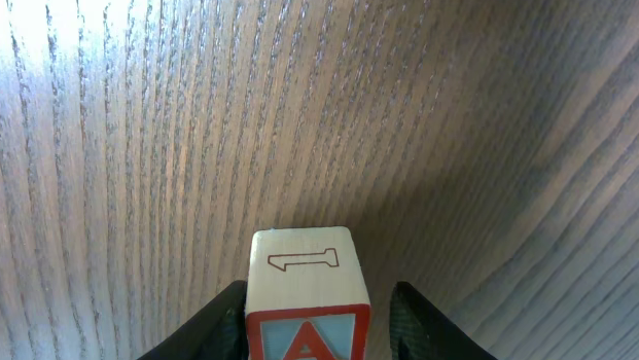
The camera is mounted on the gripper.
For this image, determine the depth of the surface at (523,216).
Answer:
Roughly 10.9 cm from the viewpoint.
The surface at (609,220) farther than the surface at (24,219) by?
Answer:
It's 2.3 cm farther away.
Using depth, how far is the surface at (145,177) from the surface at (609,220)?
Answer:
About 15.0 cm, straight-line.
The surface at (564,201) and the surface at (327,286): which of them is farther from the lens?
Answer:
The surface at (564,201).
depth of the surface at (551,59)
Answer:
It's 8.4 cm away.
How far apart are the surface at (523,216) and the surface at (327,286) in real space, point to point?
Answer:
I'd say 7.2 cm.
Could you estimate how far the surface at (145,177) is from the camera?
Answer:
Depth: 8.9 cm.
